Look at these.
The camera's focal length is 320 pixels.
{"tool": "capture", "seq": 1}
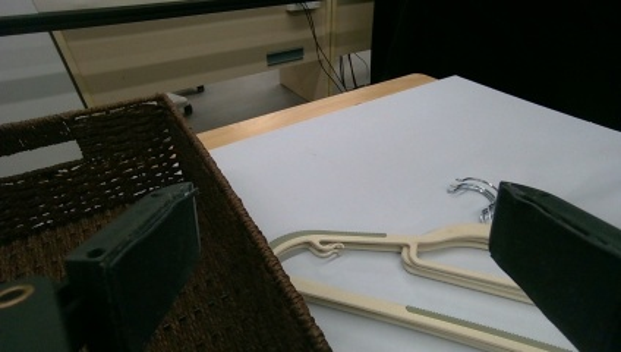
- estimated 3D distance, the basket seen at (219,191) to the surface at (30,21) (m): 0.99
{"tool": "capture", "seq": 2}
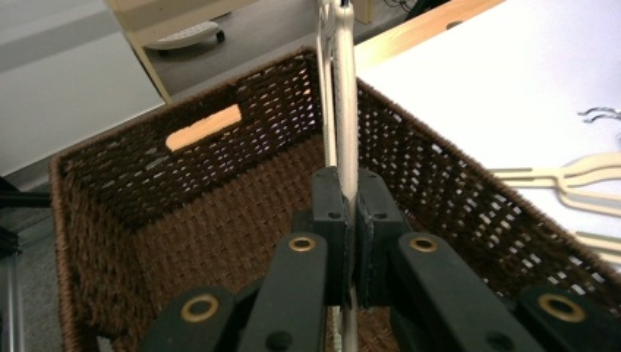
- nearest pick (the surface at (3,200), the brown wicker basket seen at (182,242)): brown wicker basket seen at (182,242)
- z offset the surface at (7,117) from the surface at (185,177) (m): 0.77
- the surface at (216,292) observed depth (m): 0.06
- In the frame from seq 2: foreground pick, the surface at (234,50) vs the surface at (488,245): surface at (488,245)
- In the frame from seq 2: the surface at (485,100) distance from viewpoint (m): 0.42
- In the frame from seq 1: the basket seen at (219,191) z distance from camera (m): 0.21
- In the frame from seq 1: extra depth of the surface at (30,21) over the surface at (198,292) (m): 0.54
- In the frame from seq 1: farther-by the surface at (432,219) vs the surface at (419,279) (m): 0.06
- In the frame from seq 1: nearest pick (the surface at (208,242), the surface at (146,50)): surface at (208,242)
